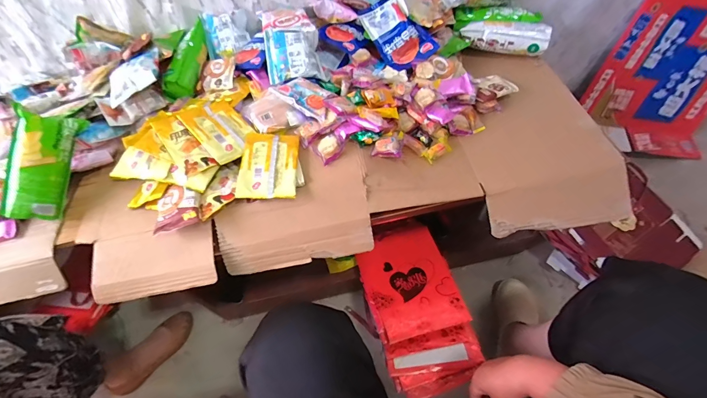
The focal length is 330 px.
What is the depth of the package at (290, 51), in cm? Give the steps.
Edge pixels: (289, 9), (297, 77)
True size ≈ 15.8 cm
Size in the image = √((297 - 289)² + (77 - 9)²) = 68 px
Depth = focal length × true size / size in the image = 330 × 15.8 / 68 = 76.7 cm
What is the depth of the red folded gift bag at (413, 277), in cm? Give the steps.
Edge pixels: (392, 232), (428, 333)
True size ≈ 26.2 cm
Size in the image = √((428 - 392)² + (333 - 232)²) = 107 px
Depth = focal length × true size / size in the image = 330 × 26.2 / 107 = 80.8 cm
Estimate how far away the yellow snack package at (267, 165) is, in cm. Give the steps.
Edge pixels: (267, 134), (267, 199)
True size ≈ 12.0 cm
Size in the image = 199 - 134 = 65 px
Depth = focal length × true size / size in the image = 330 × 12.0 / 65 = 60.9 cm
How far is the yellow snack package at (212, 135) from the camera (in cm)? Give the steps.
Edge pixels: (193, 105), (239, 157)
True size ≈ 13.7 cm
Size in the image = √((239 - 193)² + (157 - 105)²) = 69 px
Depth = focal length × true size / size in the image = 330 × 13.7 / 69 = 65.5 cm
